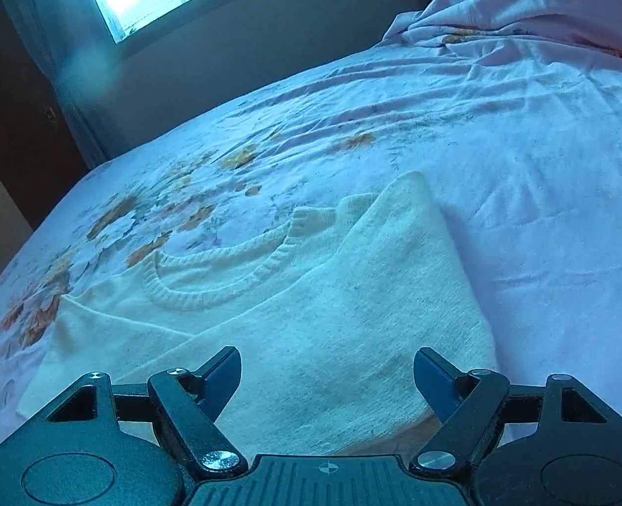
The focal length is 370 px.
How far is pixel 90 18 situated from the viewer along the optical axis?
1.395 metres

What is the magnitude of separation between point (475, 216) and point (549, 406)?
0.611ft

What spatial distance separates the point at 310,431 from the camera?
15.8 centimetres

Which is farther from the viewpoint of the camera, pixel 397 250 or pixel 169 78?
pixel 169 78

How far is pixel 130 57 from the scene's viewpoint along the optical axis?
5.033 ft

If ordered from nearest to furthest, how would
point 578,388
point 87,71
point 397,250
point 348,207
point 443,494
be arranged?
point 443,494
point 578,388
point 397,250
point 348,207
point 87,71

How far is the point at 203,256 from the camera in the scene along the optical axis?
32.9cm

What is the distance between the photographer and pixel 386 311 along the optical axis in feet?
0.656

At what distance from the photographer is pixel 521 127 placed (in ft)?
0.983

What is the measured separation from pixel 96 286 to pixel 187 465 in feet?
1.233

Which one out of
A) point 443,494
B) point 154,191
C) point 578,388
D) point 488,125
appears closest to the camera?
point 443,494

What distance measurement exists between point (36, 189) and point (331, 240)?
2.515 metres

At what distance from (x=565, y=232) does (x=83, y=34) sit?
86.52 inches

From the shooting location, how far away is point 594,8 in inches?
13.42

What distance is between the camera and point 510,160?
264 millimetres

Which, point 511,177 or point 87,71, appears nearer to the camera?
point 511,177

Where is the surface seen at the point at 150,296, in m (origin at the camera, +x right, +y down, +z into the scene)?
(-0.145, 0.038, 0.307)

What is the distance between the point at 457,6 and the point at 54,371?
846 mm

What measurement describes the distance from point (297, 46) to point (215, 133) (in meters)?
1.055

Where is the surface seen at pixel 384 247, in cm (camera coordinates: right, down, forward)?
(4.8, -0.4, 23.9)

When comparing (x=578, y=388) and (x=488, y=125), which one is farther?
(x=488, y=125)

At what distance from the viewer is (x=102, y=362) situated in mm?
258

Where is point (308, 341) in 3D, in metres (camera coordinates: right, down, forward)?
(-0.001, 0.050, 0.205)
